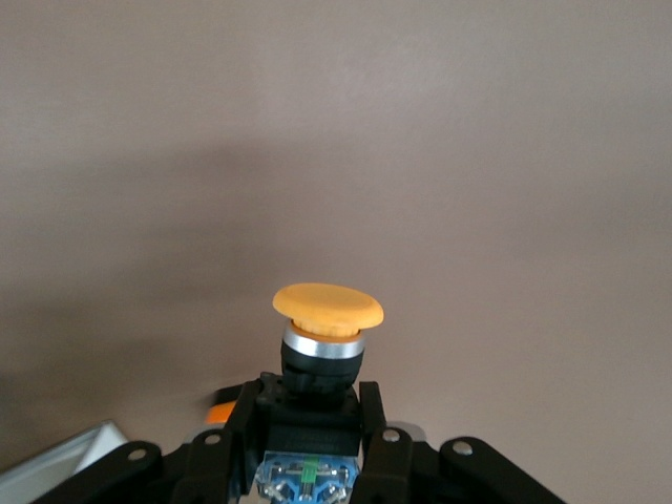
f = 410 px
> Point to a button.
(326,331)
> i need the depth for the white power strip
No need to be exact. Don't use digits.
can't see any white power strip
> Compute the depth of the spot at pixel (586,78) in camera coordinates. No need to be exact. Don't use digits.
four hundred four millimetres
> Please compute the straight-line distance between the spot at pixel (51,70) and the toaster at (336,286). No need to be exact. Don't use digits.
toaster not visible
> Looking at this photo, what's the depth of the spot at pixel (32,79)? No need to be exact. Don't use digits.
three hundred seventy-five millimetres
